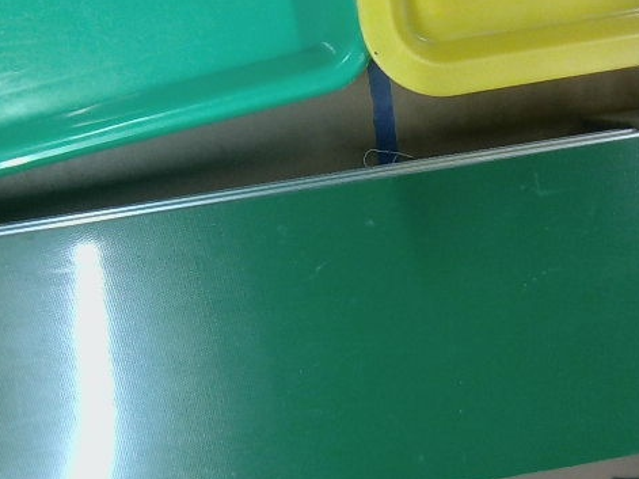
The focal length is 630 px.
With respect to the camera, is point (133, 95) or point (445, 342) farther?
point (133, 95)

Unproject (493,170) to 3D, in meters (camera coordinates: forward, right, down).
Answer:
(0.248, 0.069, -0.028)

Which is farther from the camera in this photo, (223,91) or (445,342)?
(223,91)

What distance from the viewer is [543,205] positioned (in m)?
0.251

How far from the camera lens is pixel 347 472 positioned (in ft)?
0.921

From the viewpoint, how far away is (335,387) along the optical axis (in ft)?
0.888

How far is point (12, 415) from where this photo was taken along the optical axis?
10.73 inches

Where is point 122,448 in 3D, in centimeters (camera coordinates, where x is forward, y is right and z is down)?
(27.7, -8.5, 9.1)

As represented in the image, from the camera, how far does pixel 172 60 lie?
11.88 inches

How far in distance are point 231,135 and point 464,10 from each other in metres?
0.126

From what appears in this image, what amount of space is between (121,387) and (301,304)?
8.4 centimetres

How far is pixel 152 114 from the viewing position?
28.6 centimetres

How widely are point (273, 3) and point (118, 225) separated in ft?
0.412

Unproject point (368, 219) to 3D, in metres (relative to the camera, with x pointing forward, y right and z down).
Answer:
(0.252, 0.020, -0.008)

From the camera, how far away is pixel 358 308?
0.859ft

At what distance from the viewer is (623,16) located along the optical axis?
29.5 centimetres

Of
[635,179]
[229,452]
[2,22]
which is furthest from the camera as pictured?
[2,22]

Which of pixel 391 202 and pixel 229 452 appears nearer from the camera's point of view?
pixel 391 202

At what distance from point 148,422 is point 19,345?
61mm

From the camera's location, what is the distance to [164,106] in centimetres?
28.9

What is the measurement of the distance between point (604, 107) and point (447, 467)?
194 millimetres

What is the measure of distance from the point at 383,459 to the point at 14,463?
16.0 cm

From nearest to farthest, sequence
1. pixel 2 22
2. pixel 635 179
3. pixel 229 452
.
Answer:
pixel 635 179, pixel 229 452, pixel 2 22
